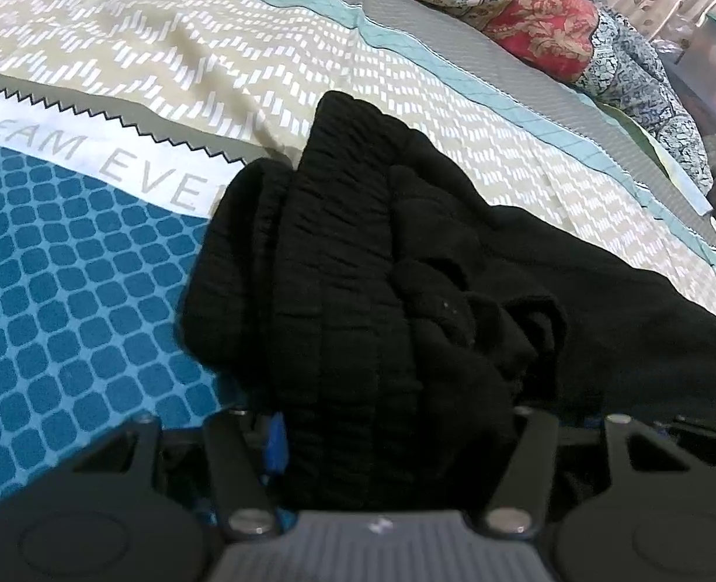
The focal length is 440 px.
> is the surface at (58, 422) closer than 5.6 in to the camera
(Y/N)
Y
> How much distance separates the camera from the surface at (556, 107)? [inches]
22.9 in
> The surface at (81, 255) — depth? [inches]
5.3 in
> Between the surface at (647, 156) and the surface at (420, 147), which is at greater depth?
the surface at (647, 156)
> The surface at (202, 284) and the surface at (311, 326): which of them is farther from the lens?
the surface at (202, 284)
